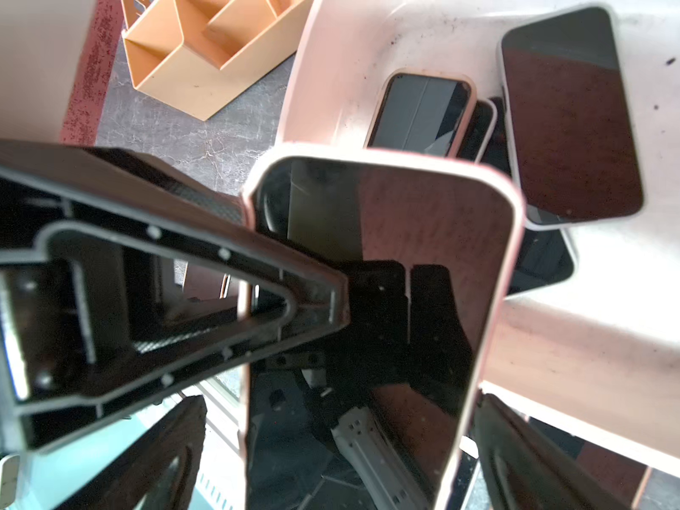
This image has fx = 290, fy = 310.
How far does the camera sit from the phone located at [570, 137]? A rough figure will do.
around 207 mm
How far does the camera sit from the storage box located at [202, 48]? A rough figure will do.
around 297 mm
How far apart sideways are the gripper tips and the storage box located at [202, 48], and in what direction? A rough figure will do.
141 mm to the left
Determine the left-right offset of the phone located at [570, 137] from the fingertips. A rough figure will do.
169 mm to the right
